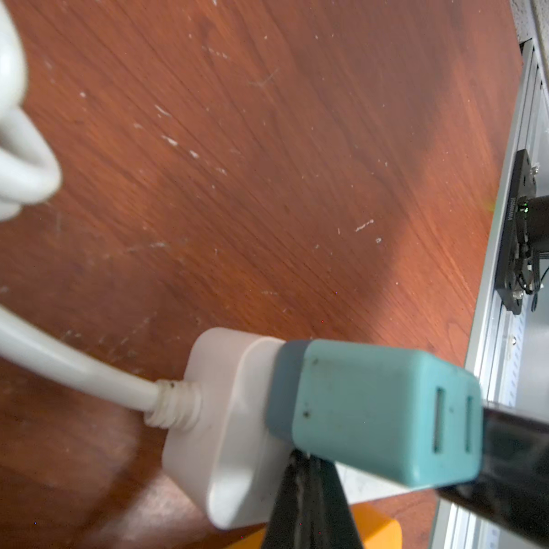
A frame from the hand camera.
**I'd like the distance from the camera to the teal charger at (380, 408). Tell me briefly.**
Estimated at 0.06 m.

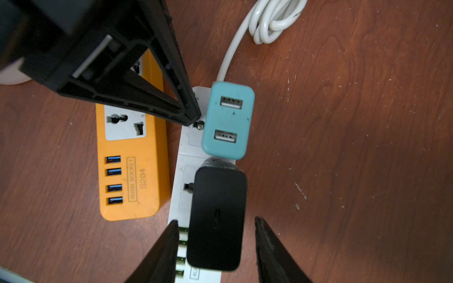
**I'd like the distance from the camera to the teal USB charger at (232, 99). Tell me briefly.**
Estimated at 0.09 m.

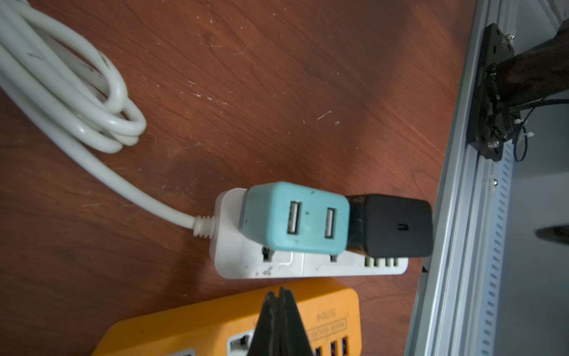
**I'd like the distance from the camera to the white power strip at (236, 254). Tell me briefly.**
Estimated at 0.11 m.

